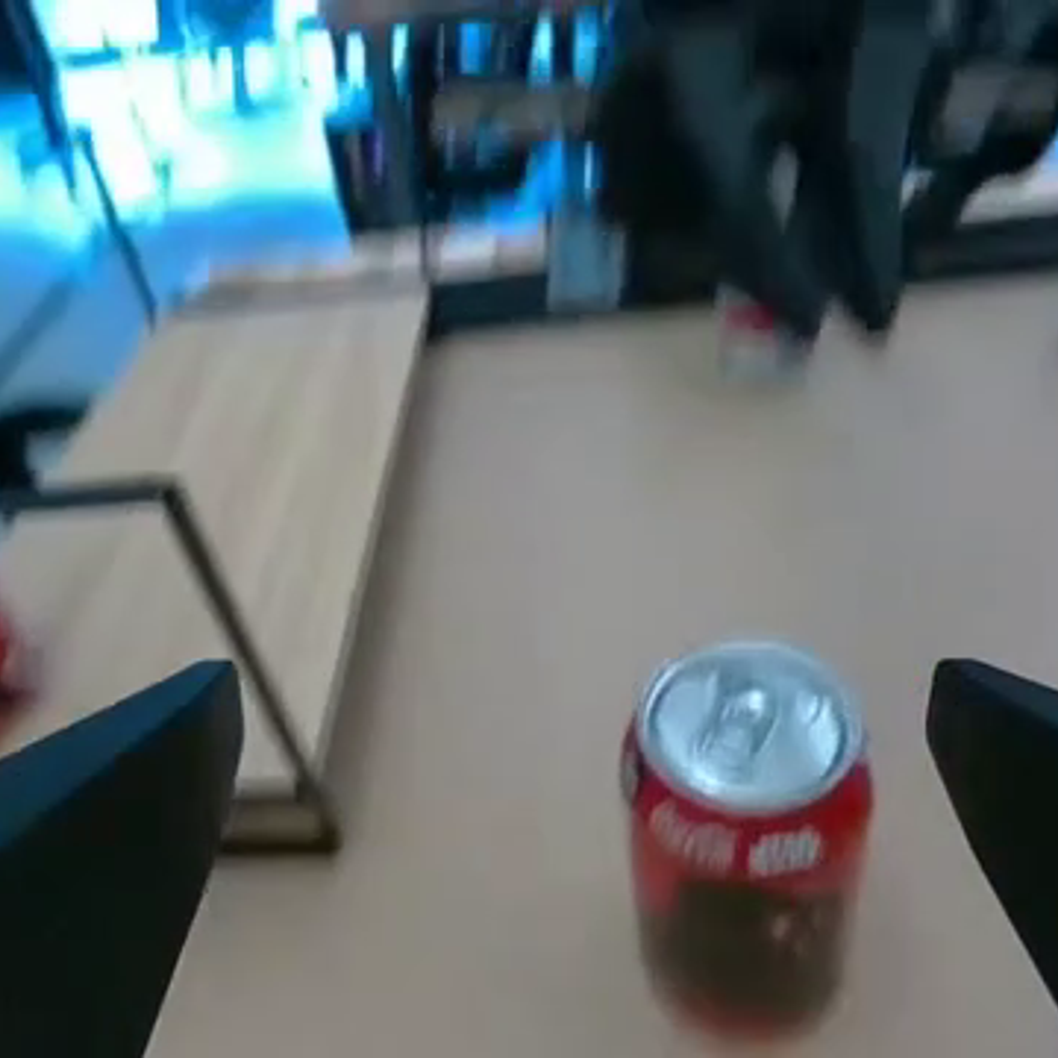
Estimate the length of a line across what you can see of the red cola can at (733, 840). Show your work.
Physical size ≈ 5.7 cm
Edge pixels: (630, 840), (865, 840)
Apparent size = 865 − 630 = 235 px
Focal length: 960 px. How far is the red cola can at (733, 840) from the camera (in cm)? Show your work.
Depth = focal length × physical size / apparent size = 960 × 5.7 / 235 = 23.3 cm
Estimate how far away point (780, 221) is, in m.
0.21
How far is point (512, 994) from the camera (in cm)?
31.5
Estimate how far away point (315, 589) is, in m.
0.42
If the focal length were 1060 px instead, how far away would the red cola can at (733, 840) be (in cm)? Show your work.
Depth = focal length × physical size / apparent size = 1060 × 5.7 / 235 = 25.7 cm
